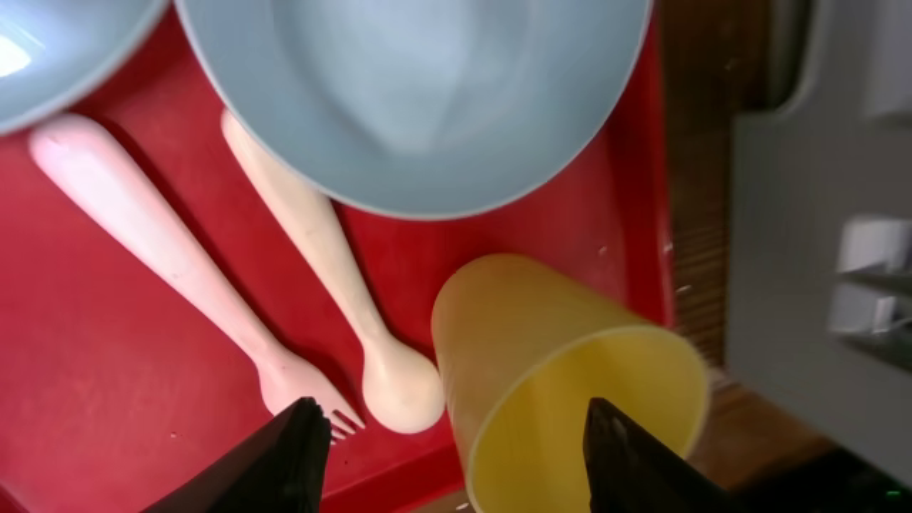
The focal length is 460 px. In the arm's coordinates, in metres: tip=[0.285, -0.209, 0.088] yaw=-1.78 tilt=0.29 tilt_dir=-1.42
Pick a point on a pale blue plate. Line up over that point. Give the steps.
Pale blue plate: pixel (429, 101)
Going straight down, the gripper lands at: (387, 257)
Error right in the image ≈ 0.017 m
Error up in the image ≈ 0.060 m
Image right, in the arm's axes = (cos(yaw), sin(yaw)) = (cos(-1.78), sin(-1.78)) = (-0.208, -0.978)
Image up, in the arm's axes = (-sin(yaw), cos(yaw)) = (0.978, -0.208)
Move = error right × image right + error up × image up = 0.017 × (-0.208, -0.978) + 0.060 × (0.978, -0.208) = (0.055, -0.029) m
Target = tip + move = (0.285, -0.209) + (0.055, -0.029) = (0.340, -0.238) m
Distance to move = √(0.055² + (-0.029)²) = 0.062 m
Already lined up (within 0.02 m)? 0.062 ≥ 0.02, so no
